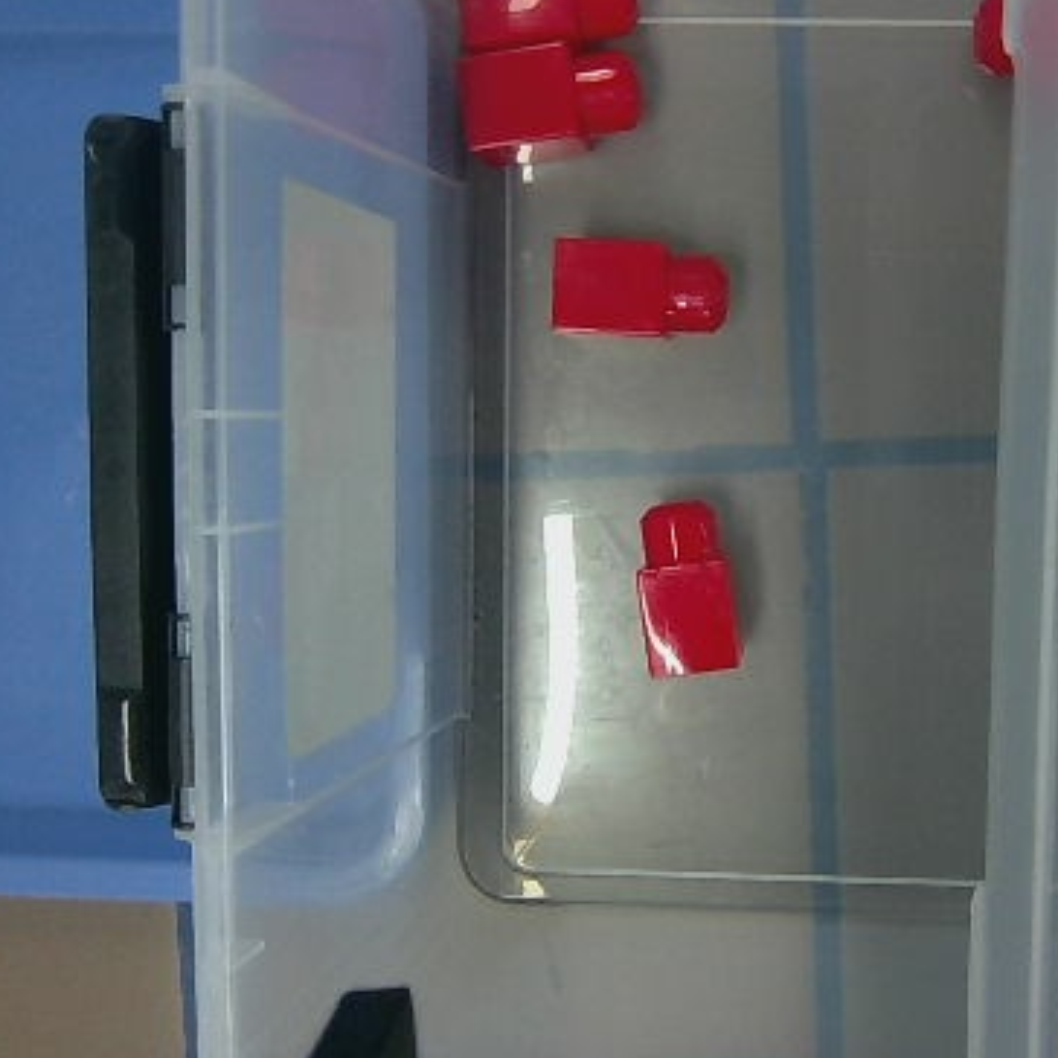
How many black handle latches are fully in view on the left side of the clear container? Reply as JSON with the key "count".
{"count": 1}
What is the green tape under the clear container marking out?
The tape seen through the container is blue, not green, and it forms a cross.
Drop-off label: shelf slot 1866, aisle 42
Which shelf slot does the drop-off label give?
Shelf slot 1866
What gripper opening do I need for the red blocks near column 640, row 286 in cm?
I'd say 3.1 centimeters.
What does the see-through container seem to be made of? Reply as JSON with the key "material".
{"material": "plastic"}
In the real world, how long is the red blocks near column 640, row 286 in cm?
It measures roughly 5.8 centimeters.
